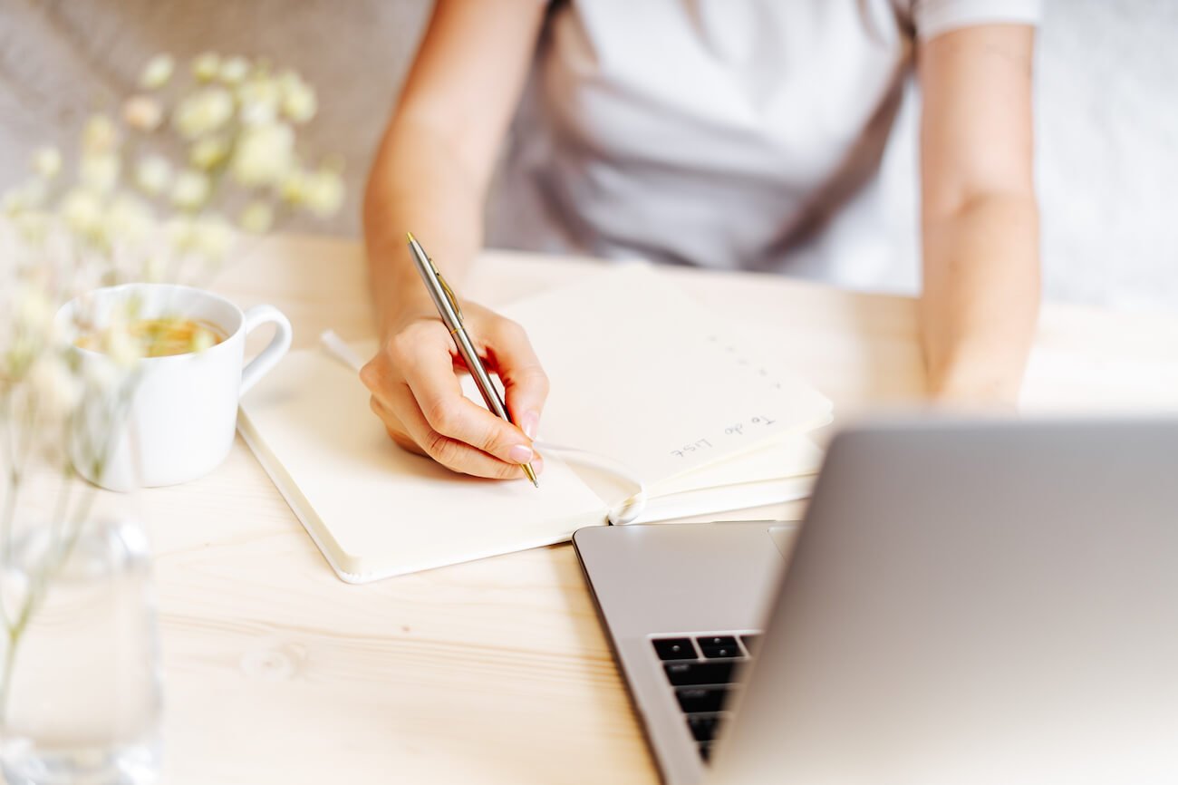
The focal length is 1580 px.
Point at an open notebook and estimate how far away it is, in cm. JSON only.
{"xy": [596, 407], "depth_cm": 77.5}
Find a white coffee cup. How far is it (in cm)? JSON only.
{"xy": [173, 384], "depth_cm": 67.2}
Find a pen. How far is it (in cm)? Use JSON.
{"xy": [459, 334], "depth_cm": 72.6}
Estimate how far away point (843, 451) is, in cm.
46.5
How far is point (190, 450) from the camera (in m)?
0.700
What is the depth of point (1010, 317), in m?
0.883
